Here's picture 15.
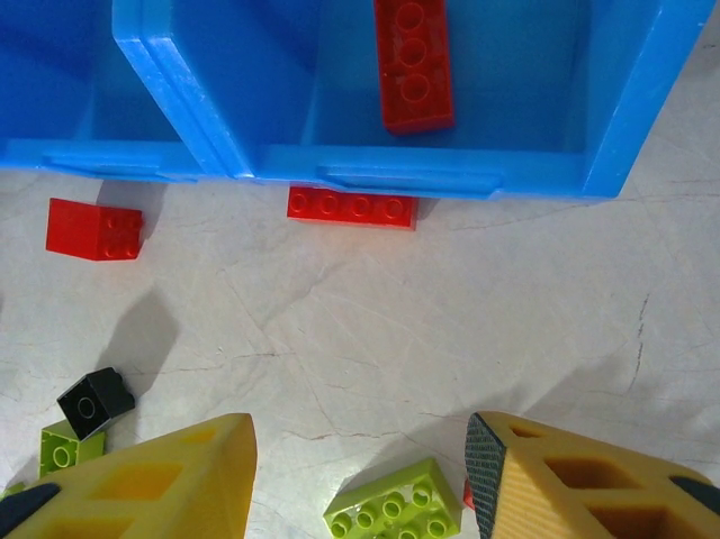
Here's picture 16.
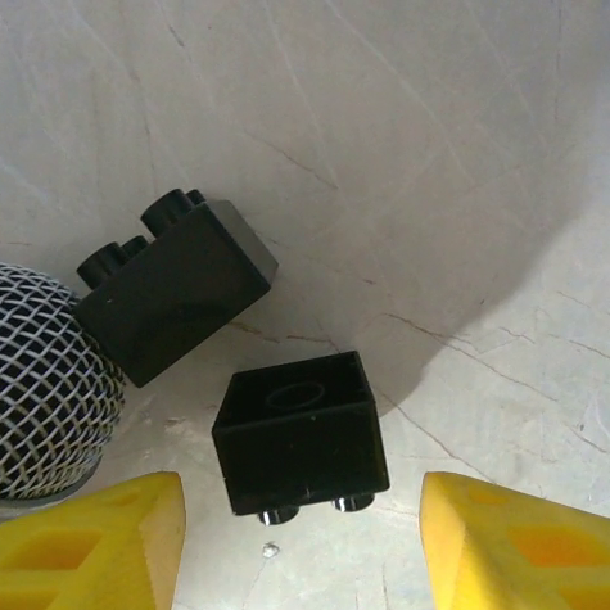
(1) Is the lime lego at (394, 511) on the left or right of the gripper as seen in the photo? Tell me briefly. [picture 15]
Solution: Looks like right.
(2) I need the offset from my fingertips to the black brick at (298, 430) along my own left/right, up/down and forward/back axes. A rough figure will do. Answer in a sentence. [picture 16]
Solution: It's 1 mm to the left, 12 mm up and 6 mm forward.
